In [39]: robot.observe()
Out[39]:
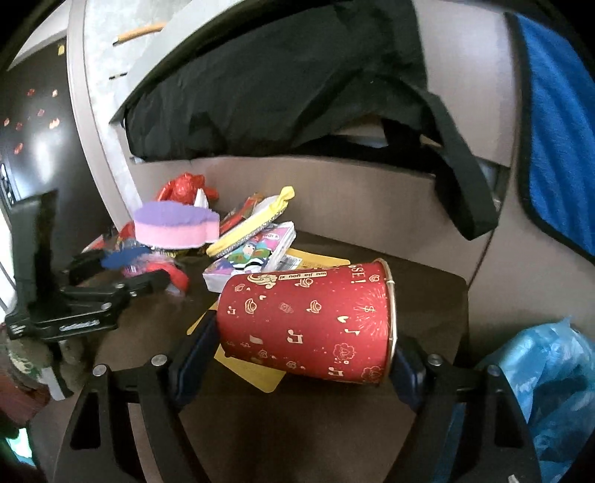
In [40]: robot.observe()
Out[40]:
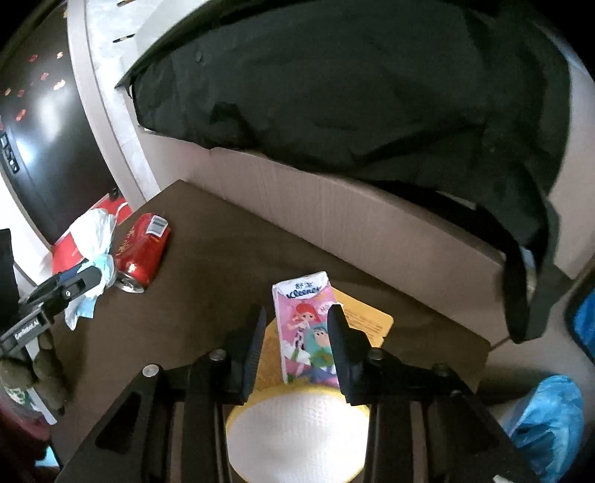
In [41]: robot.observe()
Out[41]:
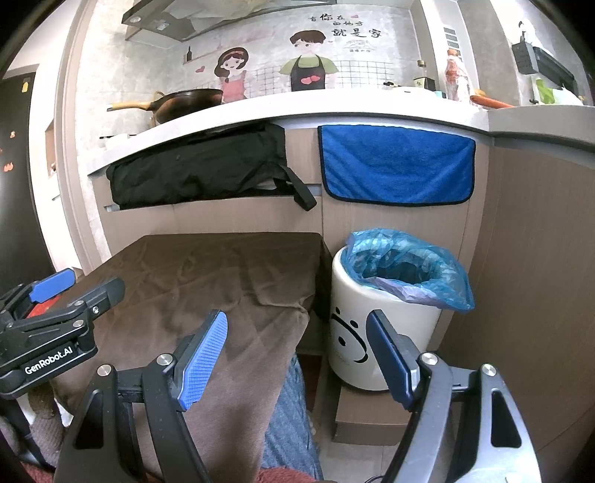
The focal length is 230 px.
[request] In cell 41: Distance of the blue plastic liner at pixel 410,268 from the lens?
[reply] 46.4 centimeters
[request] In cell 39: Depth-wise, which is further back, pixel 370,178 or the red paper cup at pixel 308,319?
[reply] pixel 370,178
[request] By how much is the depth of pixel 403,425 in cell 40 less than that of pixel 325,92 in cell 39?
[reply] 11.3 centimeters
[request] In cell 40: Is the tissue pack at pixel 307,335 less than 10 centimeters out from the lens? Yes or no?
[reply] no
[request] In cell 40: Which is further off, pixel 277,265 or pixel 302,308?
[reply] pixel 277,265
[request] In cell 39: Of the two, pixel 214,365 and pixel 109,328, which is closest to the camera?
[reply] pixel 109,328
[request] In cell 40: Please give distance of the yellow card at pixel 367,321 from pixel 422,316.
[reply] 5.9 centimeters
